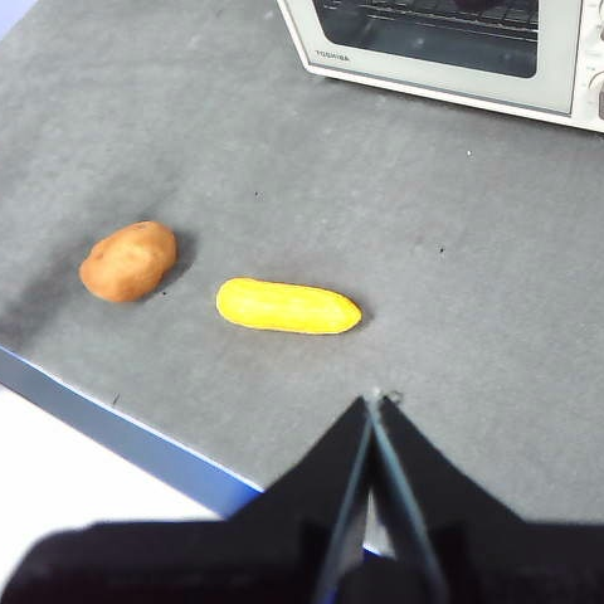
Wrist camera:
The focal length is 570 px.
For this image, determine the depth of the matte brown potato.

53.0 centimeters

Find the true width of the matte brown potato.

6.5 centimeters

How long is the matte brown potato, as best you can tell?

9.2 centimeters

